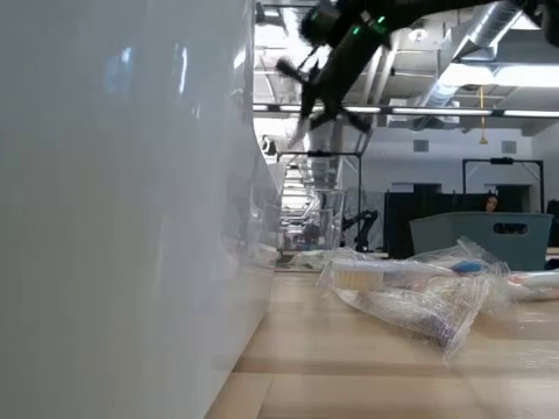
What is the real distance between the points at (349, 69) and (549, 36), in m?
0.271
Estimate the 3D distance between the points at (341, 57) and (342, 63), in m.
0.010
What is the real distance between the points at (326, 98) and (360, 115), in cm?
6.1
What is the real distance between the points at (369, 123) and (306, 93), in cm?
11.3
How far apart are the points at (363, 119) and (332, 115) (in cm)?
5.2
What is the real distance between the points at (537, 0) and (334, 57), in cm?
28.6
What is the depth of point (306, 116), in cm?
61.2
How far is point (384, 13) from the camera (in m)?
0.569
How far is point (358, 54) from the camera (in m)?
0.586
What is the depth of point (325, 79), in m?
0.596
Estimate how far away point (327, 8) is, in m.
0.623
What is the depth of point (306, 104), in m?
0.600
